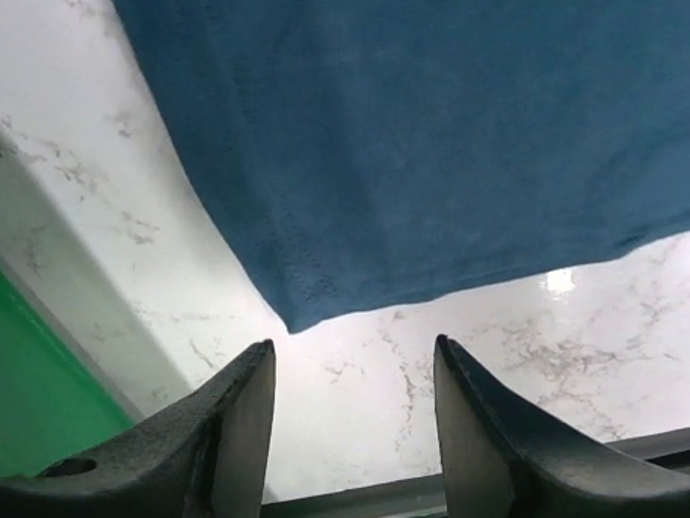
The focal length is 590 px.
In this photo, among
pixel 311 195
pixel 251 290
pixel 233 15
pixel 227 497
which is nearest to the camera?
pixel 227 497

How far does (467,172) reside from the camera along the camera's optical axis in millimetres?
149

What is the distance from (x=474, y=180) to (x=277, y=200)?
0.05 m

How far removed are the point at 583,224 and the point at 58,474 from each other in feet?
0.47

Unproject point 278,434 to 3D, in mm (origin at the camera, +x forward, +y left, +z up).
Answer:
(236, 27, -70)

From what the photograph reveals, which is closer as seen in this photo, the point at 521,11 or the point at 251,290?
the point at 521,11

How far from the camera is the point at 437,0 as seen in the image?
0.389 ft

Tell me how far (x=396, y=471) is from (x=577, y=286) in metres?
0.13

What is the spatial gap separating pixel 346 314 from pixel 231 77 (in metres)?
0.08

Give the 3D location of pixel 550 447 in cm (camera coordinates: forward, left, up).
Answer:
(7.9, -2.8, -2.6)

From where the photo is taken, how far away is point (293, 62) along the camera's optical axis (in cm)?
12.6

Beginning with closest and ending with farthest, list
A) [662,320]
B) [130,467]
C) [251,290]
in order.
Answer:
[130,467] → [251,290] → [662,320]

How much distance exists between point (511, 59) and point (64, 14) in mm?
92

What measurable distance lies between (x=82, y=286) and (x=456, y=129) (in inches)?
4.43

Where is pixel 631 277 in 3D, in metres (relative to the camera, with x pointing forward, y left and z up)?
(0.184, -0.091, -0.006)

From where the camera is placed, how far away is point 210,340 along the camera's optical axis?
19.1 centimetres

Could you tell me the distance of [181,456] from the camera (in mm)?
76

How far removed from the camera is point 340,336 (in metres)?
0.19

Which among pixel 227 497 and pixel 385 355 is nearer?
pixel 227 497

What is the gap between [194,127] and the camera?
5.29 inches

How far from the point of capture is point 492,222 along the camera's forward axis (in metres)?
0.16

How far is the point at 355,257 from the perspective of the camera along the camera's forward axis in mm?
166

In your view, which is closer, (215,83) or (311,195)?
(215,83)
